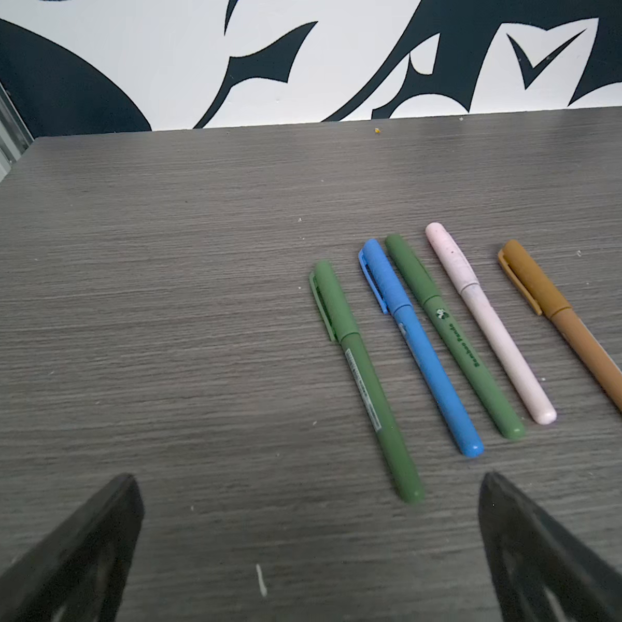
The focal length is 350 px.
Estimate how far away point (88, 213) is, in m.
0.296
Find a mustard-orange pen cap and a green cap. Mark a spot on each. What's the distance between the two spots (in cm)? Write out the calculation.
Mustard-orange pen cap: at (525, 273), depth ≈ 22.5 cm
Green cap: at (331, 301), depth ≈ 21.5 cm
Gap across the image ≈ 12.7 cm
Depth gap = 22.5 - 21.5 = 1.0 cm
Total distance = sqrt(gap across the image^2 + depth gap^2) = sqrt(12.7^2 + 1.0^2) = 12.7 cm
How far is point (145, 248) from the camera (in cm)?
26.7
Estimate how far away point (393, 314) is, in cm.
21.1
